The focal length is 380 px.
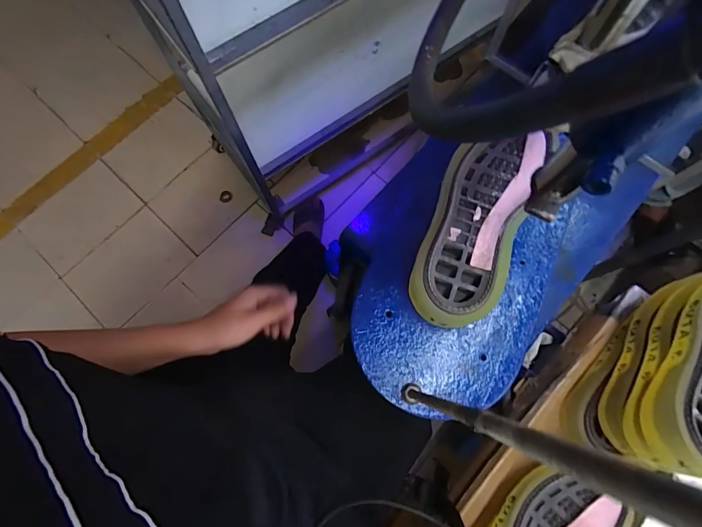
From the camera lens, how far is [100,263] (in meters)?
1.38

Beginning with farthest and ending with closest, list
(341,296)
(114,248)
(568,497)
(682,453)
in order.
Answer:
1. (114,248)
2. (341,296)
3. (568,497)
4. (682,453)

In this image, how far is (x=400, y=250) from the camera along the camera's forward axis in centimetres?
45.5

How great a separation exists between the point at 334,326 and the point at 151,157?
962 mm

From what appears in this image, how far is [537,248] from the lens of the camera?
45.1 centimetres

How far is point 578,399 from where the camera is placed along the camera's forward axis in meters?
0.52

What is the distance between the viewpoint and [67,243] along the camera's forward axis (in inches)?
54.16

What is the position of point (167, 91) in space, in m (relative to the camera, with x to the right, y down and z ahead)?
(-0.705, -0.662, 1.444)

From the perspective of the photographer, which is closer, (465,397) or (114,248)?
(465,397)

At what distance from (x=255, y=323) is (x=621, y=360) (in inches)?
19.03

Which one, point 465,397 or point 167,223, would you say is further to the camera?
point 167,223

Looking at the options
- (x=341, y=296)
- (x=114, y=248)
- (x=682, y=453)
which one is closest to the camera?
(x=682, y=453)

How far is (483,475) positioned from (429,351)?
23.1 centimetres

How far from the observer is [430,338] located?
0.42m

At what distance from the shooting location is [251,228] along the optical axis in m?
1.40

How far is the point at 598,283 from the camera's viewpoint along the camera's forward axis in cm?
123.4

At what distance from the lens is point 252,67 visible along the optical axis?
103.8 centimetres

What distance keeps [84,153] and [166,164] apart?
31.5 centimetres

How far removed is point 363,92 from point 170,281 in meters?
0.94

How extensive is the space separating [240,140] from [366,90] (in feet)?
1.40

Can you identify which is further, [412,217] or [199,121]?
[199,121]

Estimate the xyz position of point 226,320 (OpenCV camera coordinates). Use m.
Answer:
(-0.159, 0.074, 0.480)

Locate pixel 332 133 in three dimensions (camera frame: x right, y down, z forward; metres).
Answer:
(-0.053, -0.378, 1.096)
